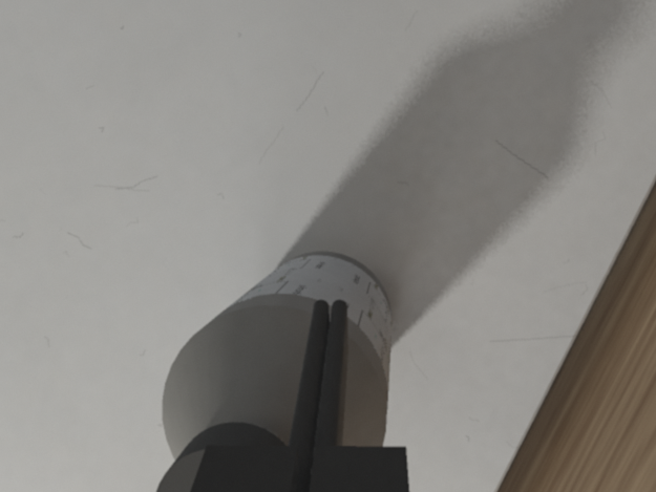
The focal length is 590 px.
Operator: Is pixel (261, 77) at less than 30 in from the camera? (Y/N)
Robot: Y
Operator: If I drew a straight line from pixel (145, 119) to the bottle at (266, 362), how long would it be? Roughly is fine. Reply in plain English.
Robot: It comes to 7 in.
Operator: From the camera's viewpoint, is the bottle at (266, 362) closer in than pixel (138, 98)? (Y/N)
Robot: Y
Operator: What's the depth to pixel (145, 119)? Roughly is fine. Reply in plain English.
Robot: It's 11 in away.
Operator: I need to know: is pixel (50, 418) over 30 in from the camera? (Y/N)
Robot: N
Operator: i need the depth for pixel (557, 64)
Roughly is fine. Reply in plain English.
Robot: Looks like 10 in.
